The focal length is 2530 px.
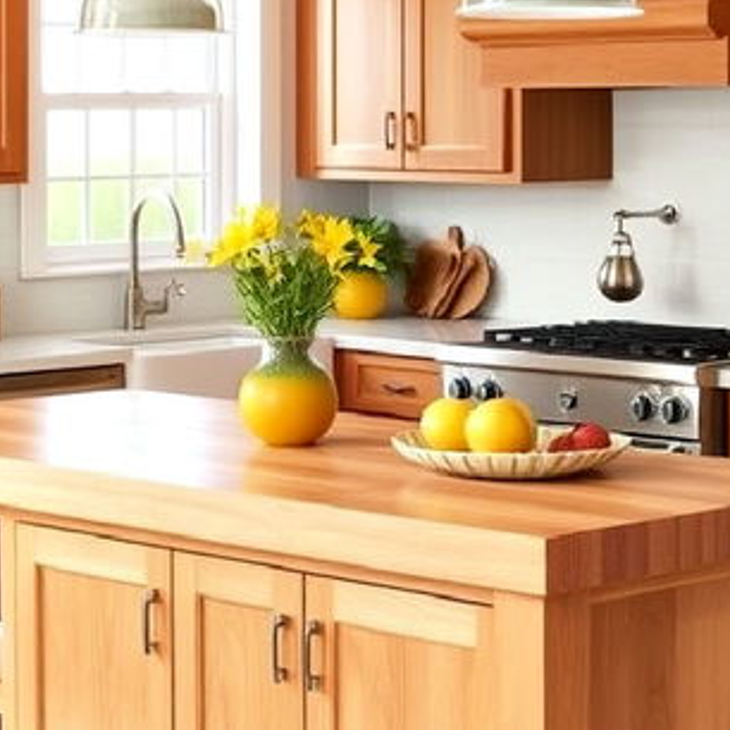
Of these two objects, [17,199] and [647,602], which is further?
[17,199]

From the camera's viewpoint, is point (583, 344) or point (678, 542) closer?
point (678, 542)

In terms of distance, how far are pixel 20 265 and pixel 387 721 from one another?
12.0ft

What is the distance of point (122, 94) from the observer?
7626 millimetres

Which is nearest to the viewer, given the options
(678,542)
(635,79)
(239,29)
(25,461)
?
(678,542)

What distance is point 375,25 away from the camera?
7.44 metres

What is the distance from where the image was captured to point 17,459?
178 inches

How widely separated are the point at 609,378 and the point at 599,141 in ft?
3.62

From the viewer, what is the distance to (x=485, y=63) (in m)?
6.91

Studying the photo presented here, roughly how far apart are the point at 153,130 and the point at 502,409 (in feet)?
12.3

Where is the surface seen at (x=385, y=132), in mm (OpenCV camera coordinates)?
(60, -685, 7455)

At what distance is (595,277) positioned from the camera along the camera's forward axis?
7.36 m

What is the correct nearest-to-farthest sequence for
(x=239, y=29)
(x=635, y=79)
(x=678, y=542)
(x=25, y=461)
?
(x=678, y=542), (x=25, y=461), (x=635, y=79), (x=239, y=29)

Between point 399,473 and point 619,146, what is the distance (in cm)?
319

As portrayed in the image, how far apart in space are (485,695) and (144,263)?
4.08m

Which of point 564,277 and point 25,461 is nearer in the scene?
point 25,461

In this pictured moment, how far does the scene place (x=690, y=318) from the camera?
7101 mm

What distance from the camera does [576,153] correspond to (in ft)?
23.6

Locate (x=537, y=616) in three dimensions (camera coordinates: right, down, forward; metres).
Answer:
(0.25, 0.36, 3.60)

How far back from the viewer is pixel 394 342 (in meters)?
7.07

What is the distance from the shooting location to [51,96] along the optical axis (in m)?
7.41

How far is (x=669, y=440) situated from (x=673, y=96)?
1.24 meters

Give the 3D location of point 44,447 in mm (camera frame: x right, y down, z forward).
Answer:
(-593, 152, 4674)
